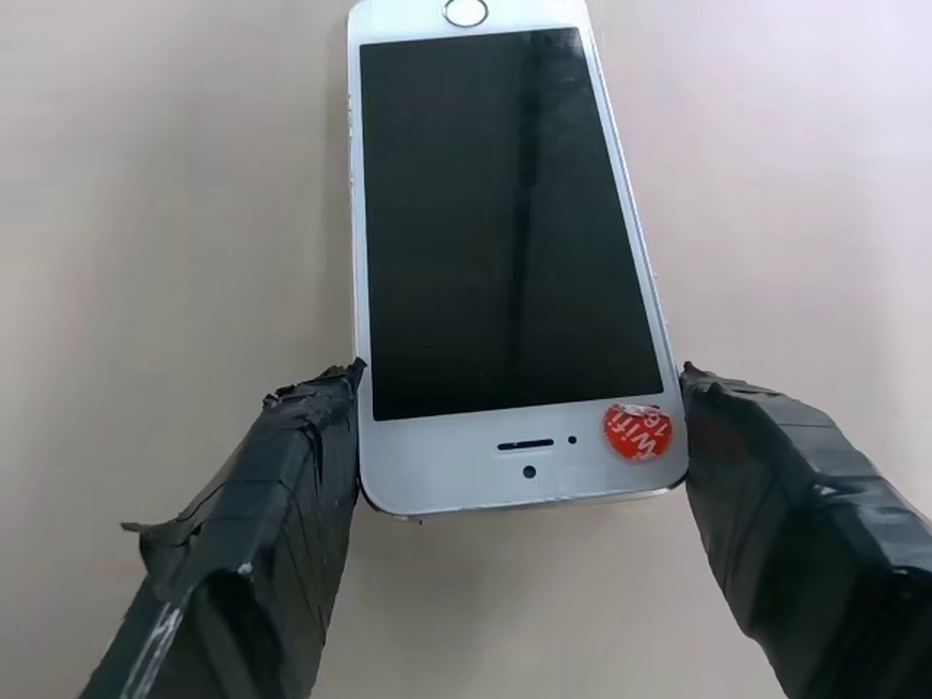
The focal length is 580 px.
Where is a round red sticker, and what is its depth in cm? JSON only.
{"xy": [642, 430], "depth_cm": 9.5}
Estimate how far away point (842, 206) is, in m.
0.13
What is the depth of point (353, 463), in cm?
9.4
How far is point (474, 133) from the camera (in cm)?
11.9
